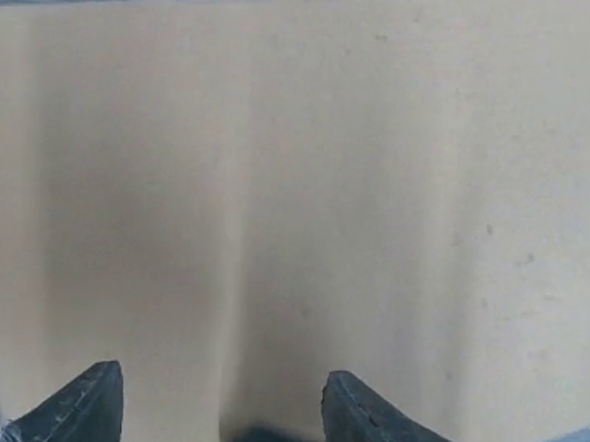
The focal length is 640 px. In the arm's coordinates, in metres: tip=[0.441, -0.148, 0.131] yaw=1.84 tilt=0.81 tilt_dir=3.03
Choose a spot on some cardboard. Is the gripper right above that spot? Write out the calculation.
Cardboard: pixel (242, 199)
Going straight down, the gripper lands at: (146, 326)
Error right in the picture: about 0.030 m
Error up in the picture: about 0.041 m
Picture right, in the arm's axes = (cos(yaw), sin(yaw)) = (cos(1.84), sin(1.84)) = (-0.266, 0.964)
Picture up, in the arm's axes = (-sin(yaw), cos(yaw)) = (-0.964, -0.266)
Move = error right * picture right + error up * picture up = 0.030 * (-0.266, 0.964) + 0.041 * (-0.964, -0.266) = (-0.048, 0.018) m
Target = tip + move = (0.441, -0.148) + (-0.048, 0.018) = (0.393, -0.130) m
Distance to move = sqrt((-0.048)^2 + 0.018^2) = 0.051 m
Lined up (within 0.02 m)? 0.051 >= 0.02, so no
